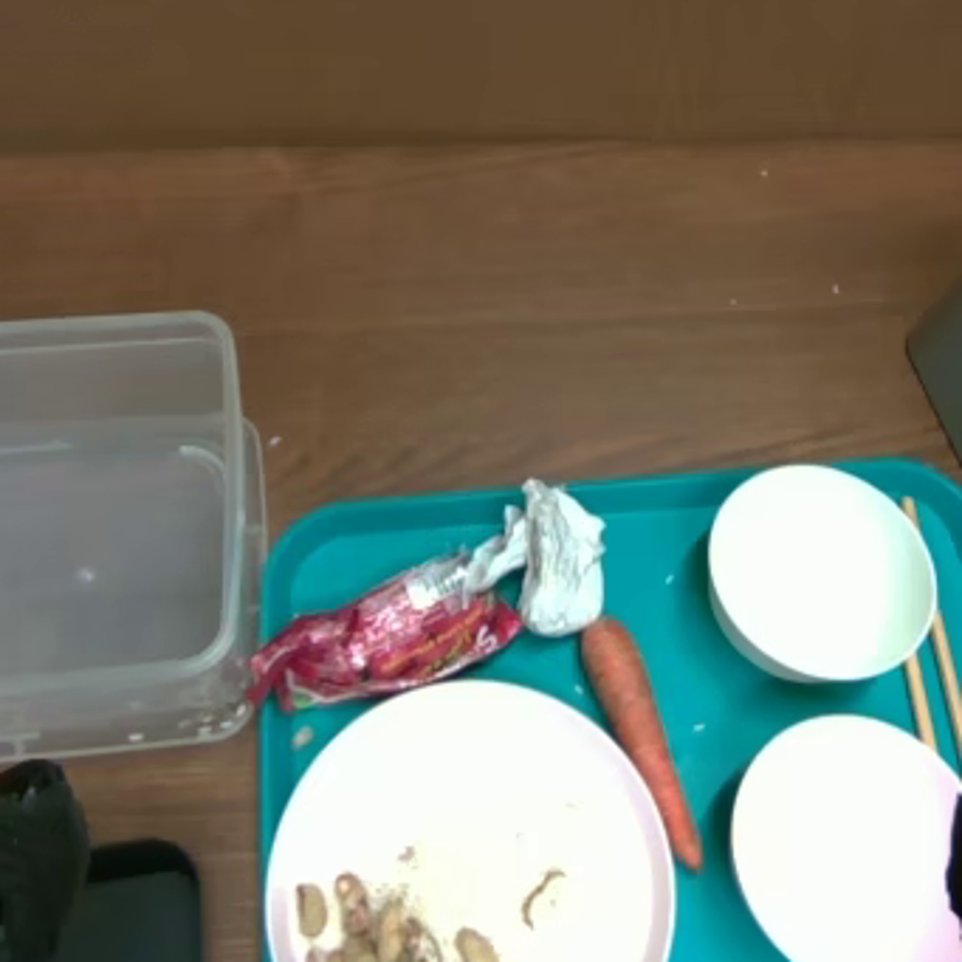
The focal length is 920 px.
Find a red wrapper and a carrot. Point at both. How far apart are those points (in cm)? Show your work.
Red wrapper: at (393, 641), depth: about 46.7 cm
Carrot: at (607, 644), depth: about 46.9 cm
Offset in the image plane: about 10.9 cm
Depth offset = 46.9 - 46.7 = 0.2 cm
Total distance = sqrt(offset in the image plane^2 + depth offset^2) = sqrt(10.9^2 + 0.2^2) = 10.9 cm
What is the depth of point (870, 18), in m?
0.607
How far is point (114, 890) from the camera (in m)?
0.423
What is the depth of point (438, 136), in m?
0.661
